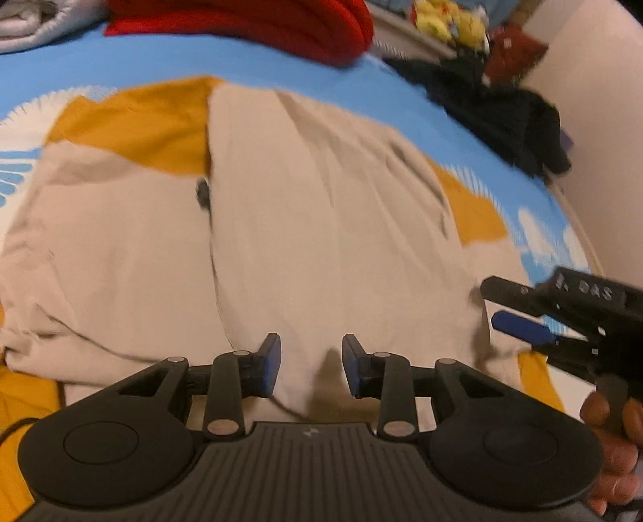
Not the pixel distance, the real one: how far is the spot at <418, 374> from the spot at <426, 215>? A rough figure will do. Reply in plain English. The Euclidean distance from the spot at <418, 374> to the spot at <426, 215> measures 0.20 m.
I'm trying to figure out if the spot at <445, 306> or the spot at <418, 374> is closer to the camera. Which? Reply in plain English. In this photo, of the spot at <445, 306> and the spot at <418, 374>, the one closer to the camera is the spot at <418, 374>.
Please verify whether the lens is less than 0.2 m from the spot at <317, 405>. yes
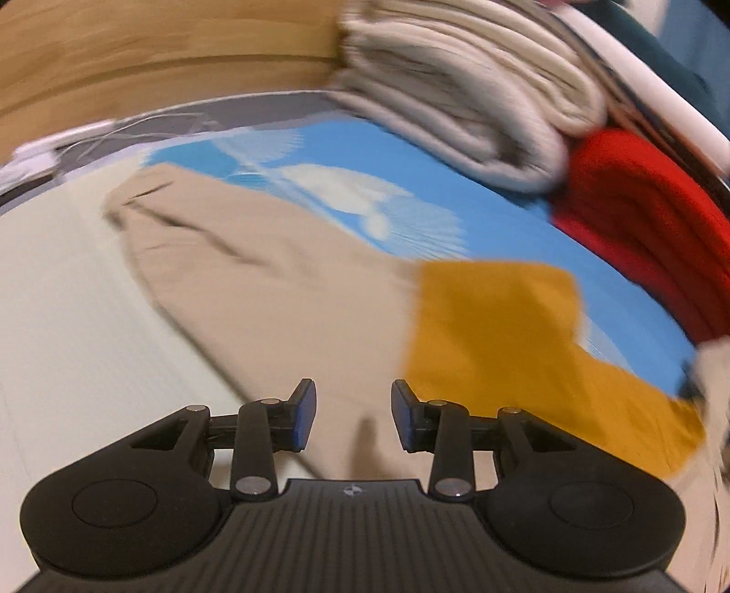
Not the pixel distance, the real one: how far is the spot at <103, 403> from the spot at <315, 345>? A rough figure will do. Reply in plain English. The Euclidean distance from the spot at <103, 403> to the spot at <315, 345> measures 0.15 m.
I'm trying to figure out if the spot at <103, 403> or the spot at <438, 241> is closer to the camera. Which? Reply in plain English. In this photo, of the spot at <103, 403> and the spot at <438, 241>, the one closer to the camera is the spot at <103, 403>.
Please verify whether the lens is less than 0.2 m from the spot at <373, 255>. no
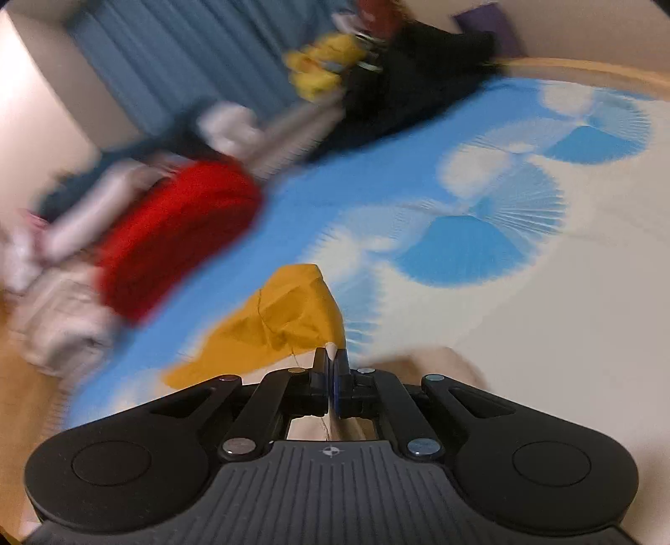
Not the pixel distance, the real one: how far is the spot at <182, 98> from the spot at <122, 366>? A rough figure will do. Reply in plain English. The Euclidean distance from the spot at <182, 98> to the spot at <122, 366> measures 1.58 m.
I'm trying to figure out if the spot at <82, 185> or the spot at <182, 98> is closer to the camera. Which? Reply in plain English. In this photo, of the spot at <82, 185> and the spot at <182, 98>, the one closer to the camera is the spot at <82, 185>.
Please verify whether the lens is less than 1 m from the spot at <426, 128>. yes
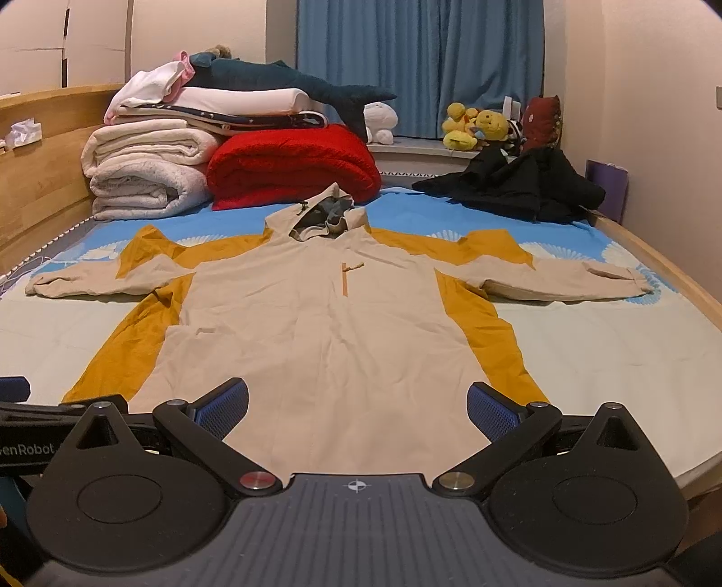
Not the pixel distance, the real one: how far is the spot at <362, 373> from the spot at <82, 329>? A rough figure will do. Reply in plain English. The Euclidean distance from the spot at <362, 373> to the spot at <82, 329> measures 0.51 m.
I'm trying to figure out if the spot at <362, 373> or the spot at <416, 450> is closer to the camera. Which? Reply in plain English. In this photo, of the spot at <362, 373> and the spot at <416, 450>, the one closer to the camera is the spot at <416, 450>.
Please verify whether the lens is less than 2.3 m from the spot at <246, 67>. yes
